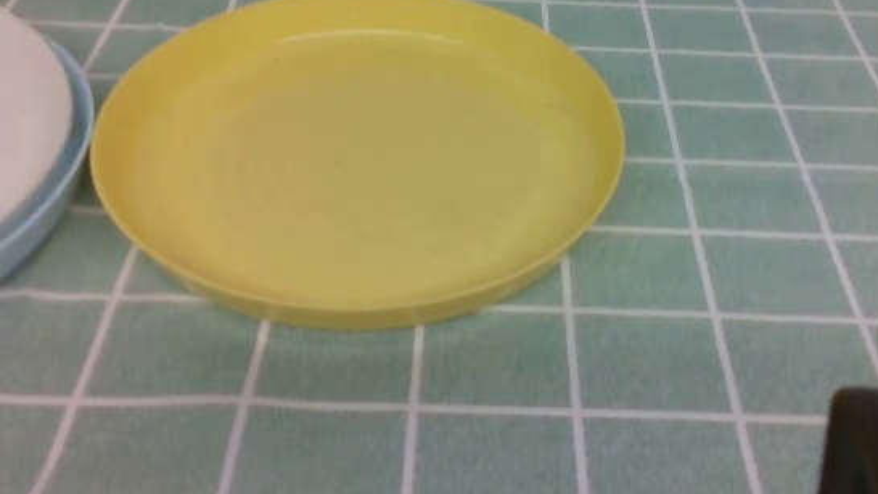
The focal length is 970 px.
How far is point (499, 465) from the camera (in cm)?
28.7
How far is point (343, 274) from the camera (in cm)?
33.6
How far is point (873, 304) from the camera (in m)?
0.347
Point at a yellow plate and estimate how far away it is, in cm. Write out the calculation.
Pixel: (356, 150)
Edge pixels: (92, 160), (623, 160)
Apparent size = 623 - 92 = 531 px
Physical size ≈ 19.3 cm
Depth = focal length × physical size / apparent size = 970 × 19.3 / 531 = 35.3 cm
